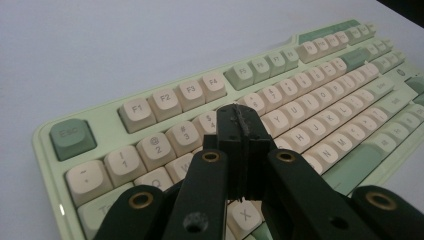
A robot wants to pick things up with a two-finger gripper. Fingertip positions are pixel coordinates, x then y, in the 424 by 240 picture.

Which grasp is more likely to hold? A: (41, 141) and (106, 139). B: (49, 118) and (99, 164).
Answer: A

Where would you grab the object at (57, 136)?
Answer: [[32, 162], [108, 122]]

